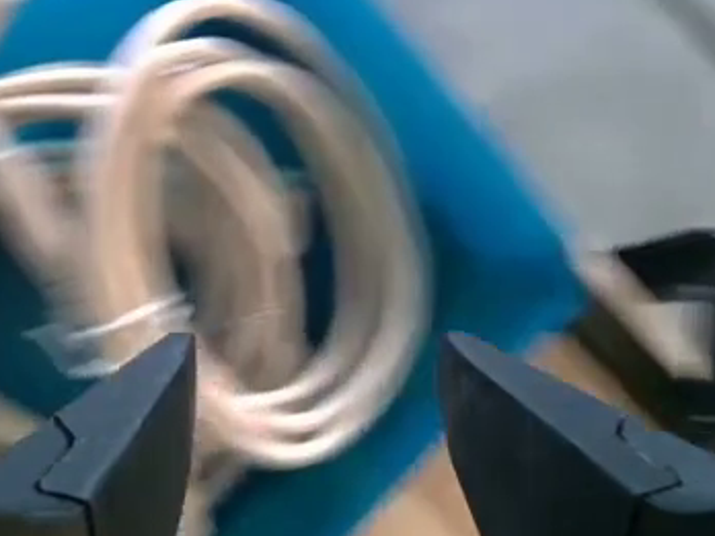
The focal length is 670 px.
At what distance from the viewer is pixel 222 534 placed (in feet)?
0.735

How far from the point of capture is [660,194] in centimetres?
144.0

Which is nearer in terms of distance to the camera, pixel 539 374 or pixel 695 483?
pixel 695 483

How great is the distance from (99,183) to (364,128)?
10.1cm

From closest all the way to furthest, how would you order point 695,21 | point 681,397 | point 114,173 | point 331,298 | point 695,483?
1. point 695,483
2. point 114,173
3. point 331,298
4. point 681,397
5. point 695,21

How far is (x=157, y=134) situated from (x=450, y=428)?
12.1cm

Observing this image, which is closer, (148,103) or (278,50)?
(148,103)

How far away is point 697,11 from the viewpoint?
61.81 inches

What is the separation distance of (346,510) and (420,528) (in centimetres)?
7.6

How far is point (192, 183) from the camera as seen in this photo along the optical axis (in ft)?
0.705

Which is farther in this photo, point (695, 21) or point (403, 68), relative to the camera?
point (695, 21)

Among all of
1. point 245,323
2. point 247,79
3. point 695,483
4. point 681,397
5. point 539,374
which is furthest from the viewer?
point 681,397

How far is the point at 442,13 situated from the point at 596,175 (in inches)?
17.48

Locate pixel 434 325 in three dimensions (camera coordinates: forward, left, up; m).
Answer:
(0.259, -0.028, -0.021)

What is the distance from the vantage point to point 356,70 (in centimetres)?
23.4

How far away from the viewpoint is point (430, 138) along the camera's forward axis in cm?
24.0

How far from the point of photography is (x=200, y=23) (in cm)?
20.3

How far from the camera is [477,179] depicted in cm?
24.2

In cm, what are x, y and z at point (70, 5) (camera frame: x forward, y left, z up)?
(19.3, 8.8, 8.1)

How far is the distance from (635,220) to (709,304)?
3.854 feet

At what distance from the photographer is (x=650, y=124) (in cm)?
146.7

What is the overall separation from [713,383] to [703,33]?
151.8 centimetres

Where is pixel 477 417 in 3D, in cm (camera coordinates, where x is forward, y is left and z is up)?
(9.4, -1.6, -2.0)
